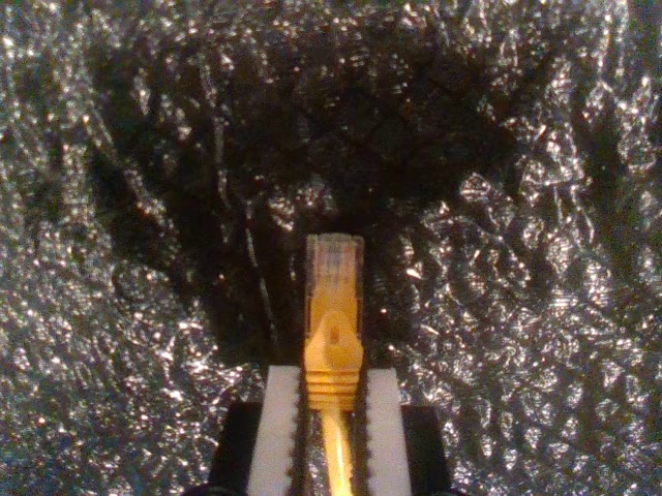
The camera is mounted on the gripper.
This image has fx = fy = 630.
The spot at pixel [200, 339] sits 5.4 in from the camera.
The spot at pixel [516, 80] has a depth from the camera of 4.6 in.
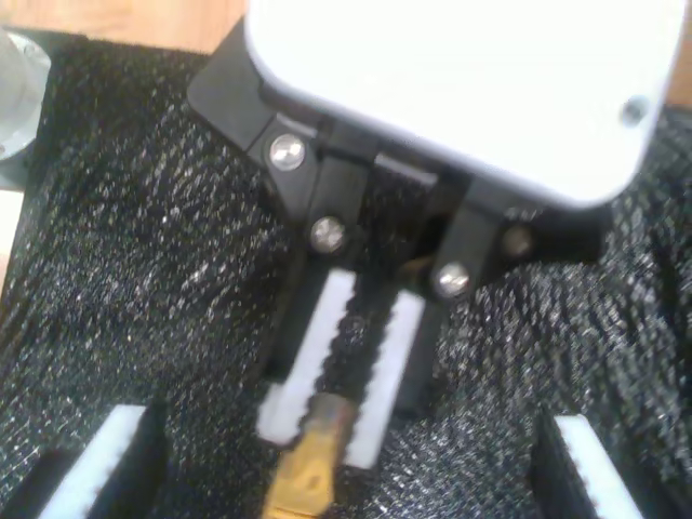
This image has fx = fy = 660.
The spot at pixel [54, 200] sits 18.2 in from the camera.
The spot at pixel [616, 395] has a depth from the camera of 17.5 in.
